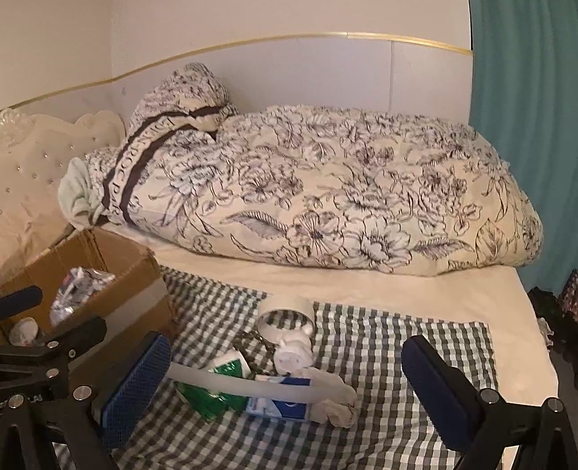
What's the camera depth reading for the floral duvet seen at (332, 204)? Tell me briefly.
I'd estimate 20.5 inches.
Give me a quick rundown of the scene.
A bed with a bunched-up floral duvet at the back and a black and white checked cloth spread in front. A few small items, including a green packet, a blue and white packet and a long white strip, lie on the cloth, with an open cardboard box to the left. Dark gripper fingers show at the lower left and right, and a teal curtain hangs on the right.
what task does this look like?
Probably sorting small items into a box
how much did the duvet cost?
Can't tell the price from a photo.
